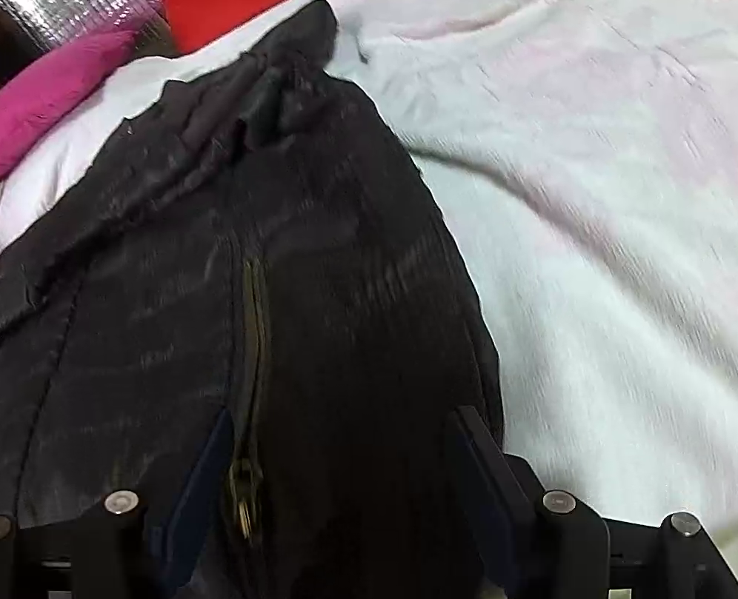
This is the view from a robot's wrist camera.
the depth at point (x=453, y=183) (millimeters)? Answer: Estimated at 210 millimeters.
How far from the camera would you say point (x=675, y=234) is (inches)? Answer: 5.8 inches.
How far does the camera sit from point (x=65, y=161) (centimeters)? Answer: Roughly 61.0 centimeters from the viewpoint.
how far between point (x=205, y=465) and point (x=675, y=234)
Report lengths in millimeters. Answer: The distance is about 177 millimeters.
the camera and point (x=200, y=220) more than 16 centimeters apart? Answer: yes
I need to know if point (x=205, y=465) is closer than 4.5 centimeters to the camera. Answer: no
